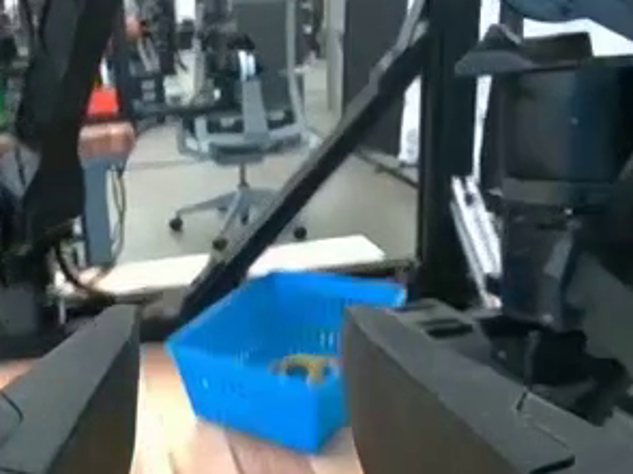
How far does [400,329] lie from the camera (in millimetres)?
99

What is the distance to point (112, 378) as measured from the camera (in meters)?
0.08

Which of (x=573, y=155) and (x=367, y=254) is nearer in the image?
(x=573, y=155)

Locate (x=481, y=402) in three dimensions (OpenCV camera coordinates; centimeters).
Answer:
(1.7, 1.7, 7.7)

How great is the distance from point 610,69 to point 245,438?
0.957 feet

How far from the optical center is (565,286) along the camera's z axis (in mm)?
323

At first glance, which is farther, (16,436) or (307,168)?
(307,168)

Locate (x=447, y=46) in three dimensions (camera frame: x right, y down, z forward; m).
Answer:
(0.099, -0.149, 0.565)

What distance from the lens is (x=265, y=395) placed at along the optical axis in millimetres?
423

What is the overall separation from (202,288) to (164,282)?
9.9 centimetres

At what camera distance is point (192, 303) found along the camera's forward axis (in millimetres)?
567

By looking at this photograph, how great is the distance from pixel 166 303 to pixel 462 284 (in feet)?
0.84

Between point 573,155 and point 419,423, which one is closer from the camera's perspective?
point 419,423

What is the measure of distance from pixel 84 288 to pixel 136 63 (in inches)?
58.05

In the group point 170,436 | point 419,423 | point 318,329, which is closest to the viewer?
point 419,423

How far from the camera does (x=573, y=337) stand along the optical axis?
33.8 centimetres

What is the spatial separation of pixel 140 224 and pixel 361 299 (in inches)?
116.02

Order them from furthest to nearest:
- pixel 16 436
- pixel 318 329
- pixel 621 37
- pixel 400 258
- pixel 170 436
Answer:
pixel 400 258 → pixel 318 329 → pixel 170 436 → pixel 621 37 → pixel 16 436

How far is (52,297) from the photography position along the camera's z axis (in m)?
0.55

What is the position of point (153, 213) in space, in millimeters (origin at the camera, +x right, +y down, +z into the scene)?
(-834, -120, 3463)

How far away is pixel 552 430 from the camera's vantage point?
72 mm

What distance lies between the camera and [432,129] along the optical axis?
58.9 centimetres

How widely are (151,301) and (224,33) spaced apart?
1134mm
